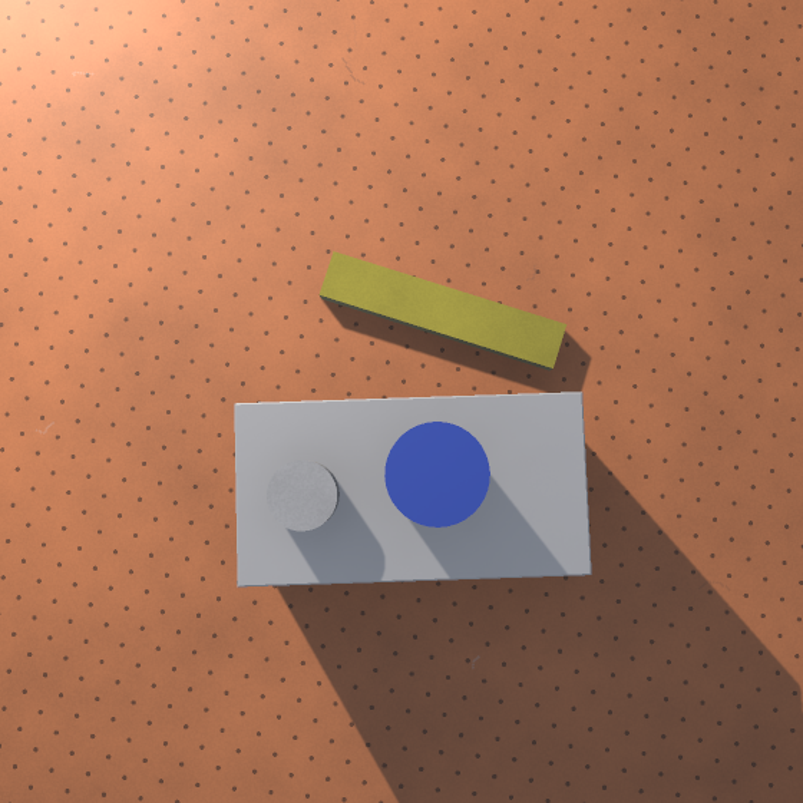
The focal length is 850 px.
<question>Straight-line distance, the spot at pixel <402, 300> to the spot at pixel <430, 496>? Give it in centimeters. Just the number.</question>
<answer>10.2</answer>
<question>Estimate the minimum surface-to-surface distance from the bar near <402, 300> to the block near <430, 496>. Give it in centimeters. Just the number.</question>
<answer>1.2</answer>
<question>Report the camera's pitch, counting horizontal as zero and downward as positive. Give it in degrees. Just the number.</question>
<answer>85</answer>
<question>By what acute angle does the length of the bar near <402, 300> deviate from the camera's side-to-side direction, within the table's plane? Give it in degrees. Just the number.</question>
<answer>18</answer>
